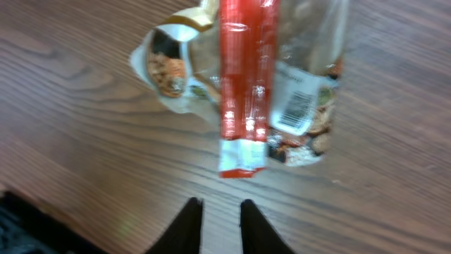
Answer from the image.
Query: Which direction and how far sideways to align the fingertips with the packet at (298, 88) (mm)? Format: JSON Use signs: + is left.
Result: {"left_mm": -41}
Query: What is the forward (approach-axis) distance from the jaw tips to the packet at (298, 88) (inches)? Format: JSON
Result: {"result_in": 2.1}
